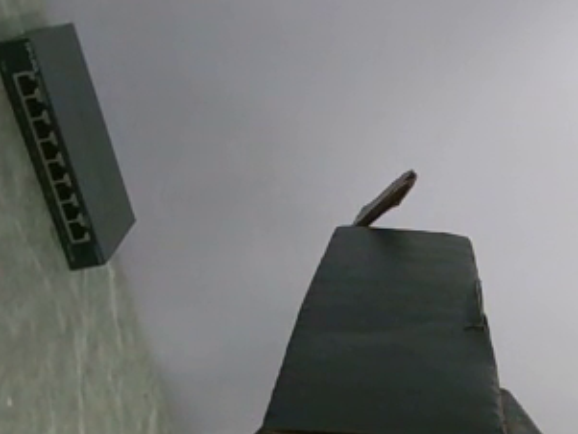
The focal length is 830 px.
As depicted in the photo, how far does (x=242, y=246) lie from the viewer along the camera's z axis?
2.620ft

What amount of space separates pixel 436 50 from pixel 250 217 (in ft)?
0.747

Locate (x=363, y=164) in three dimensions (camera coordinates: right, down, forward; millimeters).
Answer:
(71, -48, 775)

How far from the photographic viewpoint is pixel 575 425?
0.861 m

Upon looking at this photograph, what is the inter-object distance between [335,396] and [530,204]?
718mm

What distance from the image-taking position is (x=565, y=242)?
2.610 ft

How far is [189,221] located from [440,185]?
235 mm

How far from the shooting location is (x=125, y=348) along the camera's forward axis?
70.6 centimetres

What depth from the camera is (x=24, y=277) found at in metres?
0.554

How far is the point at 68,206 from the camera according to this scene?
617 mm

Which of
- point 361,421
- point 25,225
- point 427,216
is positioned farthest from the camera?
point 427,216

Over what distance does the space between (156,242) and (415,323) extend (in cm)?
68.7

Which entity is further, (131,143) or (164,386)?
(164,386)

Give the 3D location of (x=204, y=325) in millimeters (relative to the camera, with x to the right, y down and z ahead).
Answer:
(-78, 106, 822)

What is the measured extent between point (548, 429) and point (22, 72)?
2.027 ft

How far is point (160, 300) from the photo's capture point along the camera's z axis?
81.4cm

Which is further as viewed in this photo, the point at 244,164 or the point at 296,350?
the point at 244,164

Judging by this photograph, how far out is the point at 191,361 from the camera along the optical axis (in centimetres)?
83.2

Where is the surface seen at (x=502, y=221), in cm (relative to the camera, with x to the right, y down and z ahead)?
(20.7, 0.4, 78.9)

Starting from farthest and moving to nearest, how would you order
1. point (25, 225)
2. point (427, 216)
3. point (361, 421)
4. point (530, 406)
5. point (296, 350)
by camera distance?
point (530, 406), point (427, 216), point (25, 225), point (296, 350), point (361, 421)

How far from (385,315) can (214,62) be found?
64.8 cm

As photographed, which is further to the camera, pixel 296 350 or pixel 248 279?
pixel 248 279

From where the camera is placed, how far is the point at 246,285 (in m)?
0.810
